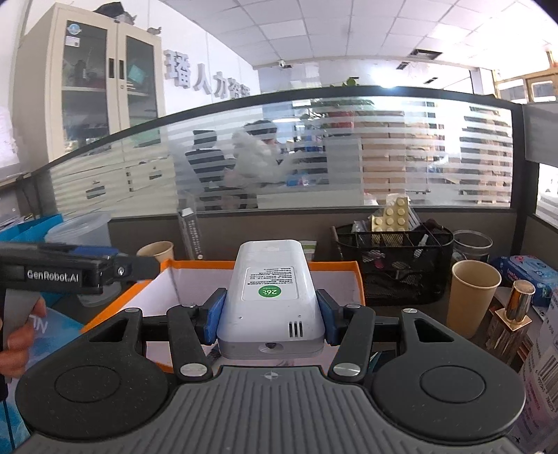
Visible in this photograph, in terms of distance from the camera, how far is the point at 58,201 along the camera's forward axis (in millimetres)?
687

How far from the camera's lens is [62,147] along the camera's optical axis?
731 mm

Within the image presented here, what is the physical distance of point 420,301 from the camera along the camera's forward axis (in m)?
0.367

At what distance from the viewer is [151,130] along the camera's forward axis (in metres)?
0.504

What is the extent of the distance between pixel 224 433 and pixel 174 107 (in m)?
2.517

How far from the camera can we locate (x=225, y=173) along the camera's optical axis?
0.498 m

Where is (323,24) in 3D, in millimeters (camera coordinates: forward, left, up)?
(2566, -706, 2721)

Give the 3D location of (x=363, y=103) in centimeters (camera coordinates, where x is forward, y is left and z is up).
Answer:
(39.0, -16.2, 22.2)

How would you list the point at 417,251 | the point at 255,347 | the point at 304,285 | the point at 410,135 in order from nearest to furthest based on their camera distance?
the point at 255,347, the point at 304,285, the point at 417,251, the point at 410,135

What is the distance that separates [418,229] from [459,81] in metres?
5.452

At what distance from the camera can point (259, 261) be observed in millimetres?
152

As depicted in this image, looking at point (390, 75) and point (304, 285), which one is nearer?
point (304, 285)

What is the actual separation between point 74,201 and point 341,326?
0.873 meters

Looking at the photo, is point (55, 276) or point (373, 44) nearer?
point (55, 276)

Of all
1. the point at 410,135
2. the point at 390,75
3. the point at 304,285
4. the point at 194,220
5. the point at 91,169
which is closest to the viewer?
the point at 304,285

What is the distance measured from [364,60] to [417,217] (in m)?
4.924

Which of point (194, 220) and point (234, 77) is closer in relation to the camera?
point (194, 220)

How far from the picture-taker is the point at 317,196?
1.538ft

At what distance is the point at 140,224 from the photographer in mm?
587

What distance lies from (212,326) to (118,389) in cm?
5.9

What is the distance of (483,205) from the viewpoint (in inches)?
14.98

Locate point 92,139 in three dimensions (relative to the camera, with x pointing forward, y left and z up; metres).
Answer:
(0.898, 0.779, 0.408)

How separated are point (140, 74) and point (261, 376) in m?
1.572
